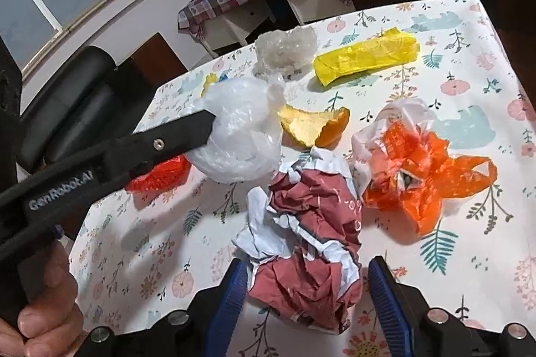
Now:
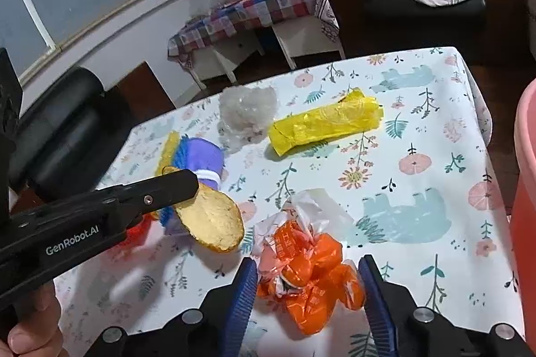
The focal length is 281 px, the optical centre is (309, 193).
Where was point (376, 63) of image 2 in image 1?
[405, 10]
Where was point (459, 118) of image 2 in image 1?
[489, 52]
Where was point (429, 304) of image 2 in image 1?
[488, 199]
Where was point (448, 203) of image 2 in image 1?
[490, 116]
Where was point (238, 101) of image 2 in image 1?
[277, 42]
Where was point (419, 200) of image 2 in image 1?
[464, 115]
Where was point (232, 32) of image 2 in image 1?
[244, 0]
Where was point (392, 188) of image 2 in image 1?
[438, 107]
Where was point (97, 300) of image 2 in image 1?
[133, 247]
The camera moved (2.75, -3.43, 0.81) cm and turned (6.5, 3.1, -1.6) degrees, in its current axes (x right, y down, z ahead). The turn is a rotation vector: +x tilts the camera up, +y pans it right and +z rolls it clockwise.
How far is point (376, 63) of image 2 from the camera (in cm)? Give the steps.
Same point in image 1: (405, 10)
Lens distortion: too large to triangulate
Estimated depth ≈ 27.3 cm
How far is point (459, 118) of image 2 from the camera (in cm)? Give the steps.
Same point in image 1: (489, 52)
Lens distortion: too large to triangulate
Estimated depth ≈ 18.3 cm
